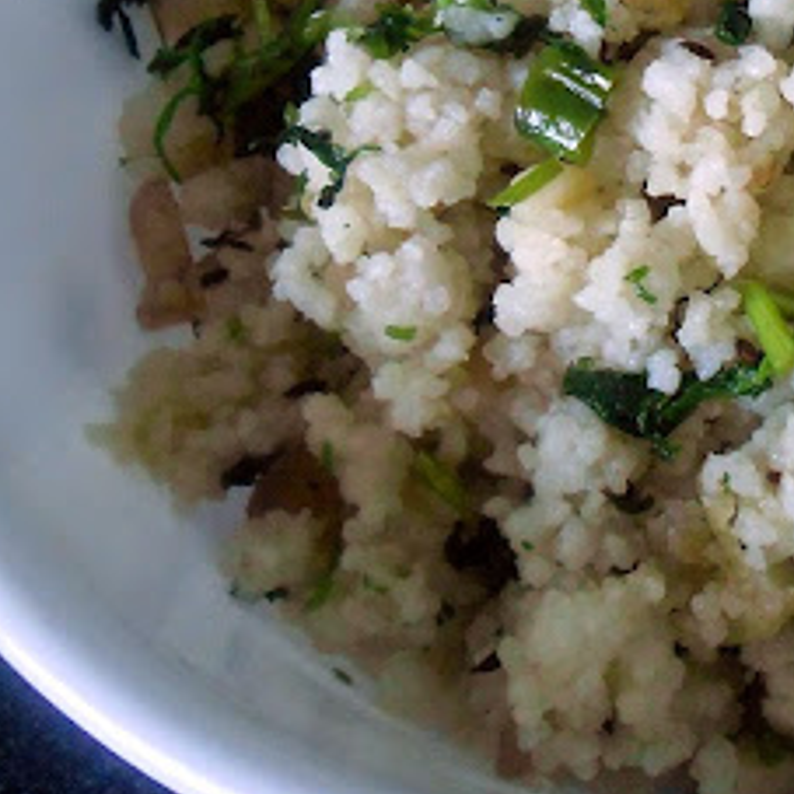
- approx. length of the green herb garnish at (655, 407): 17 millimetres
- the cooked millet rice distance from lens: 222 millimetres
